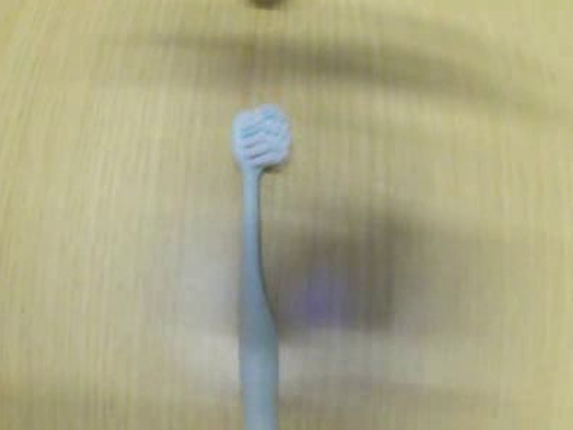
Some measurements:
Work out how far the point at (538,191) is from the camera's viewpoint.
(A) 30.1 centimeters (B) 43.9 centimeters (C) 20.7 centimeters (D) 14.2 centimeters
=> D
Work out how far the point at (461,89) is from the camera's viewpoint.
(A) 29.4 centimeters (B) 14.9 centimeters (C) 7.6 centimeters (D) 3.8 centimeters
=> B
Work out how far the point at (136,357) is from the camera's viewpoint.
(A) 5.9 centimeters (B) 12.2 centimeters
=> B
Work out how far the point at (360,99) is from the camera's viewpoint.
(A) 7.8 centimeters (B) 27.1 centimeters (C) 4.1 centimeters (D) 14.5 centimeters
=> D
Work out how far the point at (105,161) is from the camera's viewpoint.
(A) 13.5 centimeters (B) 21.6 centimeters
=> A
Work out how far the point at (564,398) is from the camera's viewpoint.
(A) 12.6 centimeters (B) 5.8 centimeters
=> A
